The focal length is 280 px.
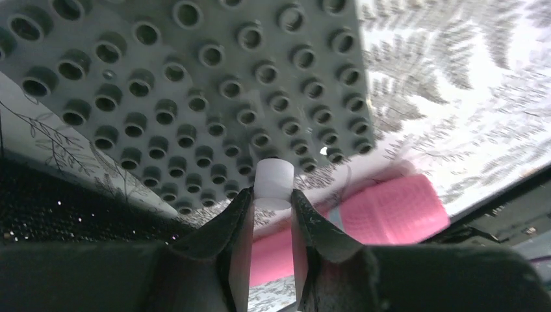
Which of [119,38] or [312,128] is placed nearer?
[119,38]

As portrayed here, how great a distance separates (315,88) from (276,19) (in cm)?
3.6

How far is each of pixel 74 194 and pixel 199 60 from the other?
99 millimetres

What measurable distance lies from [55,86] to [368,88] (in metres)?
0.135

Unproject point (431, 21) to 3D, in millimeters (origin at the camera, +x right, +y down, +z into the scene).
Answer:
(66, -59, 118)

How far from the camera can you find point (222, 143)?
140 millimetres

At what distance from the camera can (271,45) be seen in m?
0.108

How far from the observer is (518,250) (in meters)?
0.349

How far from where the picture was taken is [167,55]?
10.4 cm

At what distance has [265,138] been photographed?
0.142 metres

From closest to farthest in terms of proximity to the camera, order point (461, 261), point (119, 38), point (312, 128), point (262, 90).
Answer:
1. point (461, 261)
2. point (119, 38)
3. point (262, 90)
4. point (312, 128)

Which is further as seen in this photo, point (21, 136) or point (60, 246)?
point (21, 136)

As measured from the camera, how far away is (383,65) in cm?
13.1

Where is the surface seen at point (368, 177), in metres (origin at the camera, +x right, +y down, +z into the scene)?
(0.064, 0.013, 0.195)

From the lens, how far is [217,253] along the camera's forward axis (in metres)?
0.063

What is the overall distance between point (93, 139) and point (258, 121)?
0.241ft

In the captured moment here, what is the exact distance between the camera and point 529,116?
0.173 m
